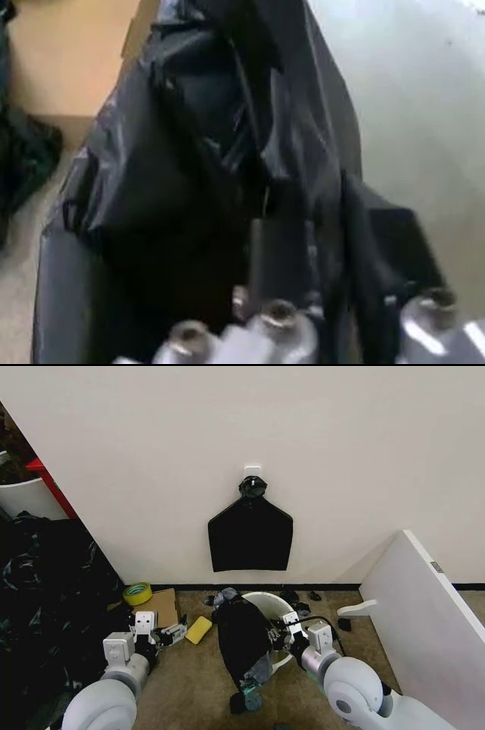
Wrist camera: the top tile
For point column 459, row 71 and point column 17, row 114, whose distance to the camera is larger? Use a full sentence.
For point column 459, row 71 versus point column 17, row 114, the deeper object is point column 17, row 114.

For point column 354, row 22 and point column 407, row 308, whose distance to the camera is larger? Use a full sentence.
For point column 354, row 22 versus point column 407, row 308, the deeper object is point column 354, row 22.

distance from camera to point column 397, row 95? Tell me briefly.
Point column 397, row 95 is at a depth of 258 mm.

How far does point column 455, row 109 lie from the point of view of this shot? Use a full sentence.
Measured from the camera, point column 455, row 109 is 240 mm away.

